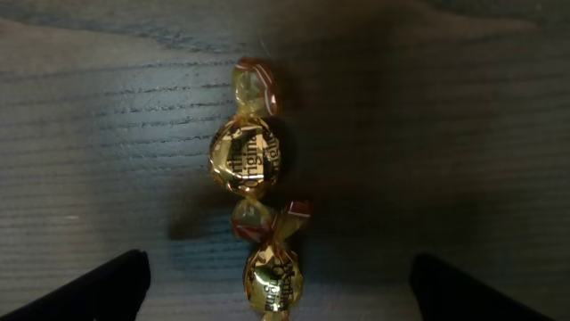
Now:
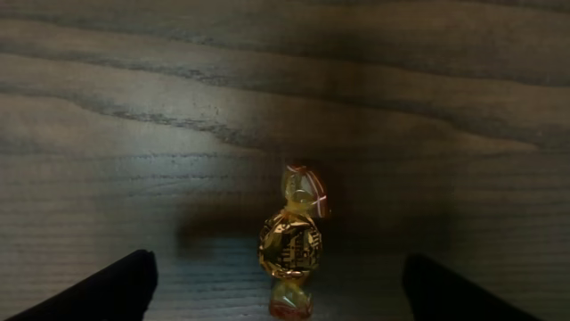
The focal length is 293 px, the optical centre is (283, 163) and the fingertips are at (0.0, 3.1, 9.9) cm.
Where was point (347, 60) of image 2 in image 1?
out of view
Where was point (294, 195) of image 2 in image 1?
[244, 97]
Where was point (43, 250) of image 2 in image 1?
out of view
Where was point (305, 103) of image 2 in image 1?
out of view
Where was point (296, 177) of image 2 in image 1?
[245, 76]
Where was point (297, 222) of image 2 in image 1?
[248, 126]
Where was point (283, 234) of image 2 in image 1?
[233, 140]
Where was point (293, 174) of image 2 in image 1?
[242, 72]
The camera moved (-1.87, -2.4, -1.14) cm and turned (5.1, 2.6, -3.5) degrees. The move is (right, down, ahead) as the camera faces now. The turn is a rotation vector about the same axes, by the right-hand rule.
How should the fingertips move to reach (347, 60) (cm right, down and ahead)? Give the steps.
Match in image 1: out of view, so can't triangulate
Estimated depth ≈ 10.3 cm
Right of the camera = (x - centre x) * depth / focal length = (347 - 283) * 10.3 / 293 = 2.2 cm
Down from the camera = (y - centre y) * depth / focal length = (60 - 163) * 10.3 / 293 = -3.6 cm
From the fingertips = (right, down, depth) - fingertips = (2.2, -3.6, 10.3) - (0.0, 3.1, 9.9) = (2.2, -6.7, 0.4) cm
Would the fingertips close on that exact spot? no
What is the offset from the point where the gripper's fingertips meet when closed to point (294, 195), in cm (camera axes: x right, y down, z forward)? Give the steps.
Match in image 1: (244, 97)
Lens distortion: small
Without the rotation = (244, 97) rotated by (-5.1, -2.6, 3.5) degrees = (234, 121)
Shift in y = 121 - 195 = -74 px
Pixels from centre = 121 - 163 = -42 px
Depth = (focal length * move down - pixels from centre * move ahead) / shift = (293 * (-2.4) - (-42) * (-1.14)) / (-74) = (-703.2 - 47.88) / (-74) = -751.08 / (-74) = 10.1 cm
Right of the camera = (x - centre x) * depth / focal length = (294 - 283) * 10.1 / 293 = 0.4 cm
Down from the camera = (y - centre y) * depth / focal length = (195 - 163) * 10.1 / 293 = 1.1 cm
From the fingertips = (right, down, depth) - fingertips = (0.4, 1.1, 10.1) - (0.0, 3.1, 9.9) = (0.4, -2.0, 0.2) cm
Would the fingertips close on that exact spot? maybe
